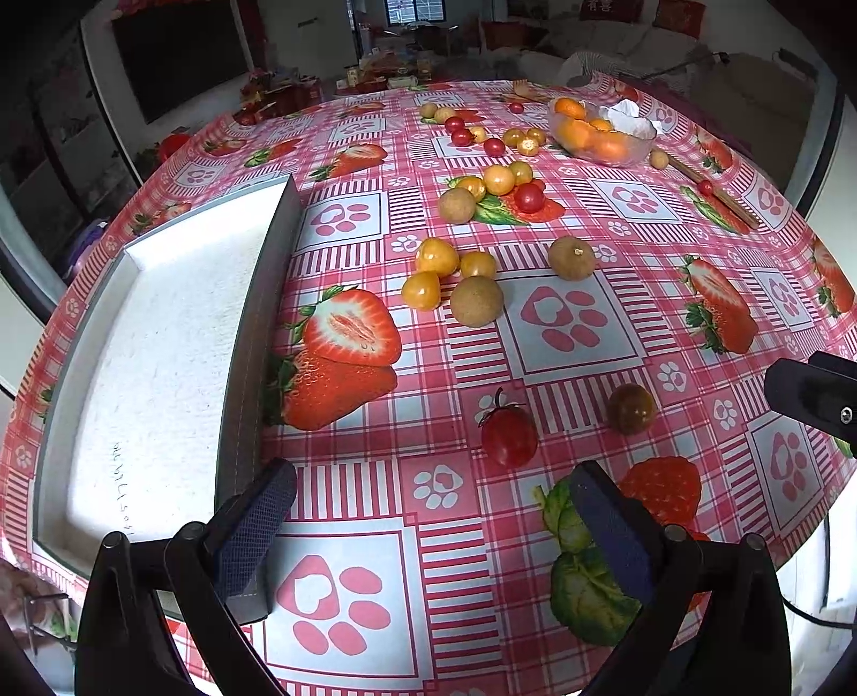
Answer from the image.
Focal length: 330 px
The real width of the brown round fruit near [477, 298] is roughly 2.6 cm.
